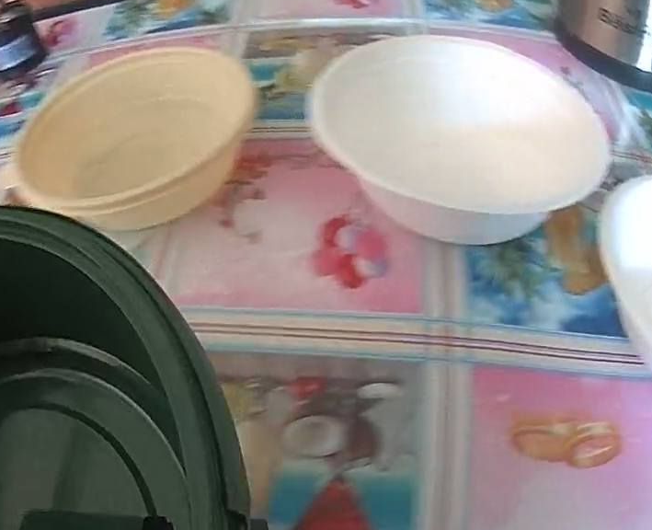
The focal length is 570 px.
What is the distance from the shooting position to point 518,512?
0.654 feet

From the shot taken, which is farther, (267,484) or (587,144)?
(587,144)

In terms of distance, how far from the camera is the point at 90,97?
13.12 inches

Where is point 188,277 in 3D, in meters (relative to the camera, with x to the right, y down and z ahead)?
(-0.069, 0.006, 0.279)

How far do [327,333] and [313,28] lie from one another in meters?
0.28

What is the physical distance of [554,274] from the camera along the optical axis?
0.27 metres

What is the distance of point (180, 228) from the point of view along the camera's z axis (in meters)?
0.30

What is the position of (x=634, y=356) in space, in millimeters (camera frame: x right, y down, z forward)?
(149, 34, 240)

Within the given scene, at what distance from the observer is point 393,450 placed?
0.22m

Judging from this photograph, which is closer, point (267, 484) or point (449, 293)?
point (267, 484)

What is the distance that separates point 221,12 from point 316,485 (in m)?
0.41

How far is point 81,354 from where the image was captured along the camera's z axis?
15.9 centimetres

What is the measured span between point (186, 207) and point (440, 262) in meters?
0.13

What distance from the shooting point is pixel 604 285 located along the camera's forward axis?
0.873 ft

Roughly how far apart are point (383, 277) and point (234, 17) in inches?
11.99

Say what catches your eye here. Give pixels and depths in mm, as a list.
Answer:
- large white bowl (459, 133): 338 mm
- cream plastic bowl (137, 147): 347 mm

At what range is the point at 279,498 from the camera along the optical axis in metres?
0.21

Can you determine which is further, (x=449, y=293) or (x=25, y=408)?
(x=449, y=293)
